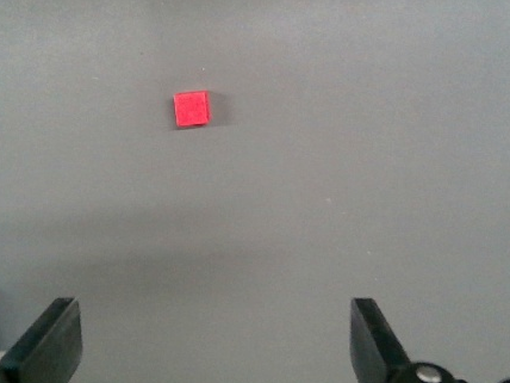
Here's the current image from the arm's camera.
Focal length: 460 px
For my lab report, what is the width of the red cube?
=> approx. 0.039 meters
